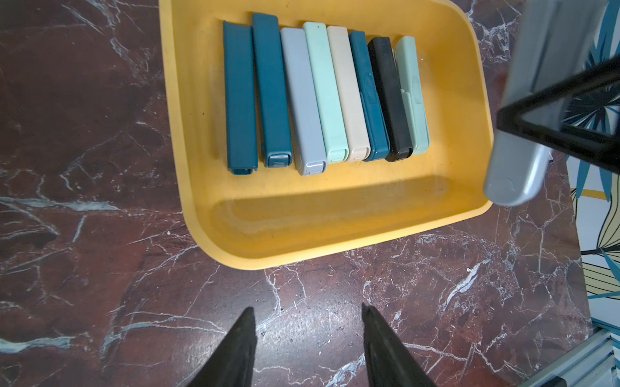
How far to the side of the end effector does the yellow tray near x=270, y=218 lie? Answer: Best guess: 4.2cm to the left.
